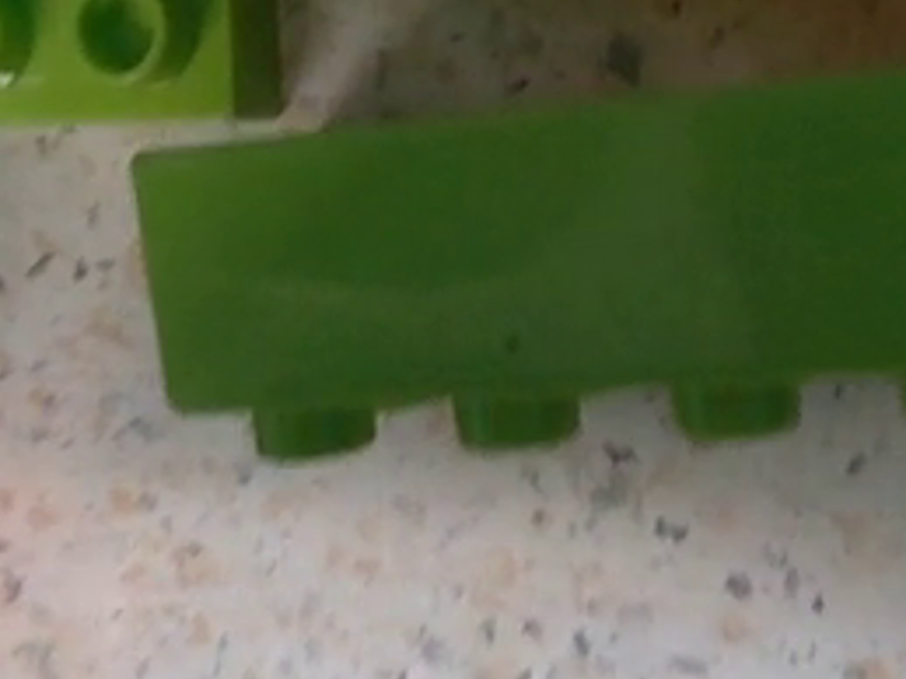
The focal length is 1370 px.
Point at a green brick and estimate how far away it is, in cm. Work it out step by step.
Pixel: (627, 243)
Endpoints: (608, 98), (638, 387)
Size in the image = √((638 - 608)² + (387 - 98)²) = 291 px
Physical size ≈ 1.9 cm
Distance = focal length × physical size / size in the image = 1370 × 1.9 / 291 = 8.9 cm
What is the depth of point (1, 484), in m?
0.14
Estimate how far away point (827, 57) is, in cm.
11.4
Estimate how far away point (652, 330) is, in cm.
8.9
